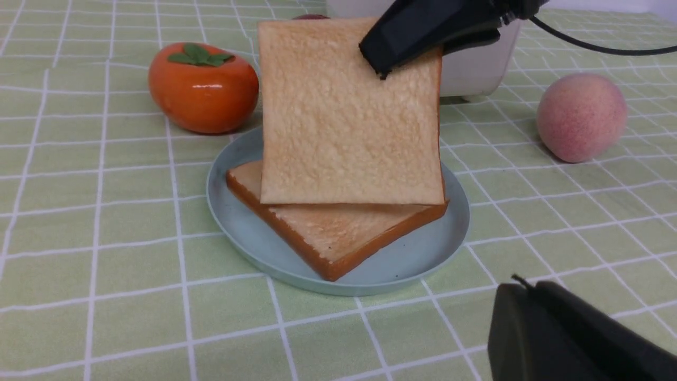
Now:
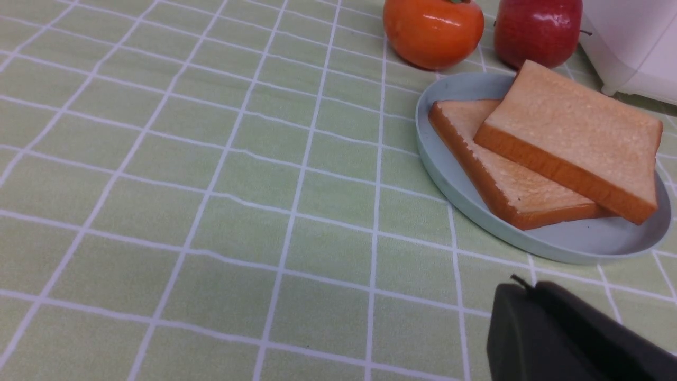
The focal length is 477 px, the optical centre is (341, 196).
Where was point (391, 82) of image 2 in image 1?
[180, 160]
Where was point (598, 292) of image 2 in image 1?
[428, 308]
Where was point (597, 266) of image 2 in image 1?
[422, 282]
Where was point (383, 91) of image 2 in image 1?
[173, 173]
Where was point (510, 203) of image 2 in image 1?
[321, 255]
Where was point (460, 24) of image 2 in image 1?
[230, 85]
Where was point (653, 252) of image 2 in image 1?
[467, 245]
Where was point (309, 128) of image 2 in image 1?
[91, 248]
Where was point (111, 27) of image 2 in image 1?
out of view
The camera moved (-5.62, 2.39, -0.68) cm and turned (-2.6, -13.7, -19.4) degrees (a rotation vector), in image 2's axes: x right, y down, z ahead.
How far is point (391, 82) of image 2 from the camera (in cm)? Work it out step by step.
Same point in image 1: (180, 160)
Lens distortion: small
Corrected for the turn = (180, 160) rotated by (2.6, 13.7, 19.4) degrees = (320, 110)
Disparity in x = 320 − 391 = -71 px
Pixels from centre = 320 − 341 = -21 px
Depth = (focal length × move right − pixels from centre × move ahead) ÷ disparity = (477 × (-5.62) − (-21) × (-0.68)) ÷ (-71) = (-2680.74 − 14.28) ÷ (-71) = -2695.02 ÷ (-71) = 38.0 cm
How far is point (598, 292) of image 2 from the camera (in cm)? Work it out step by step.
Same point in image 1: (428, 308)
Lens distortion: small
Corrected for the turn = (428, 308) rotated by (2.6, 13.7, 19.4) degrees = (507, 336)
Disparity in x = 507 − 598 = -91 px
Pixels from centre = 507 − 341 = 166 px
Depth = (focal length × move right − pixels from centre × move ahead) ÷ disparity = (477 × (-5.62) − 166 × (-0.68)) ÷ (-91) = (-2680.74 − (-112.88)) ÷ (-91) = -2567.86 ÷ (-91) = 28.2 cm
